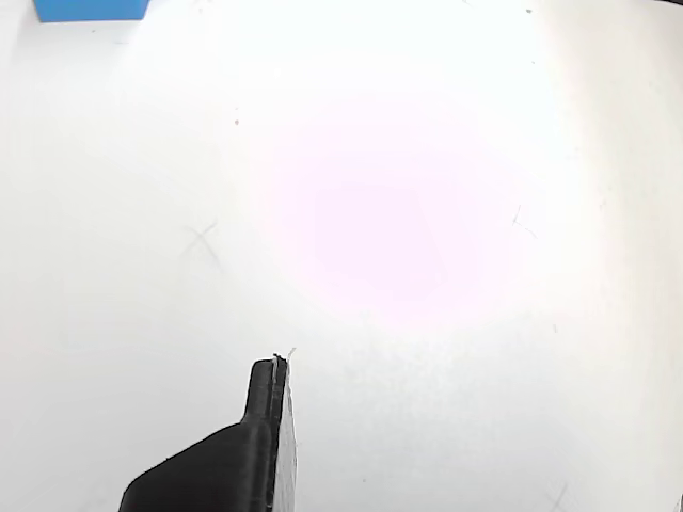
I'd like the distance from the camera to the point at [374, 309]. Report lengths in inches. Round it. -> 10 inches.
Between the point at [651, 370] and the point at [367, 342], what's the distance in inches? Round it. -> 4 inches.
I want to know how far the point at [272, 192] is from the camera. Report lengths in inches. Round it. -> 10 inches.
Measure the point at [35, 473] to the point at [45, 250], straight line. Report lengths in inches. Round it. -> 3 inches.
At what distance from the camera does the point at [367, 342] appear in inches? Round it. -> 10 inches.
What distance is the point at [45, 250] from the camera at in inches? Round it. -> 10 inches.
